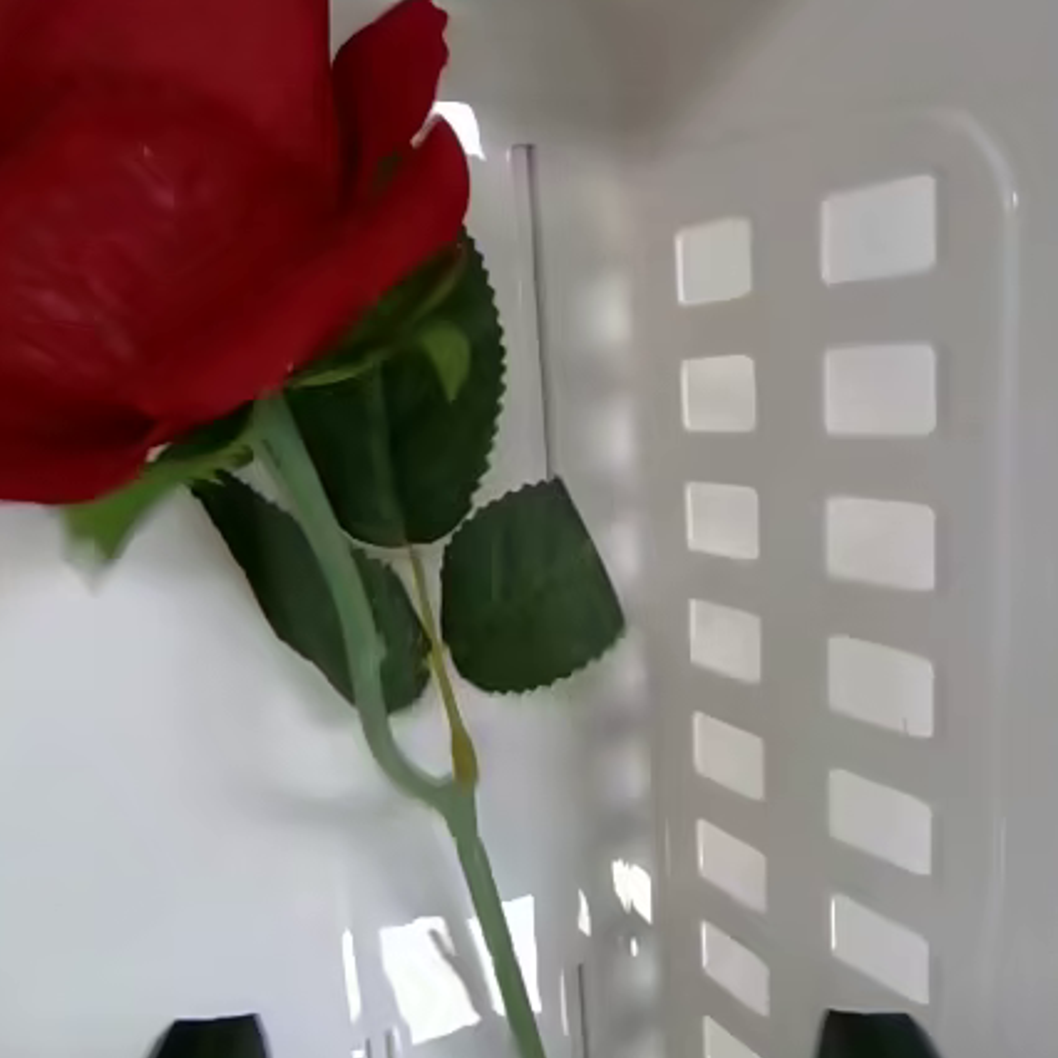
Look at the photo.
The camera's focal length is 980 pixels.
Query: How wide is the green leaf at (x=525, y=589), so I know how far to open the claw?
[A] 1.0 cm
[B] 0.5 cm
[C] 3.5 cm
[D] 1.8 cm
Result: C
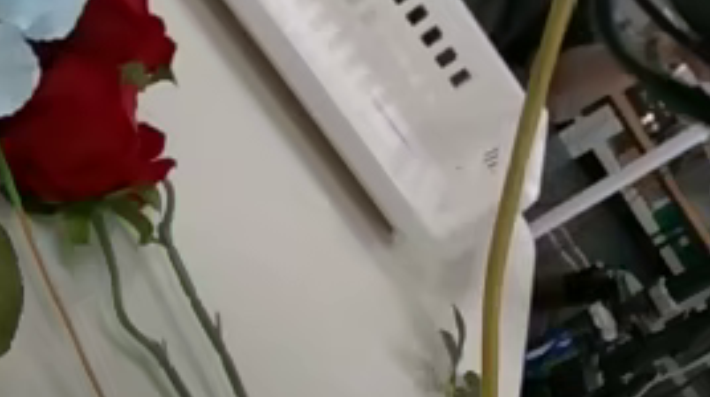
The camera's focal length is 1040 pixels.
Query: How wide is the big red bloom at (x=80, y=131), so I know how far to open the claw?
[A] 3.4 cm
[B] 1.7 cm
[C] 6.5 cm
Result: C
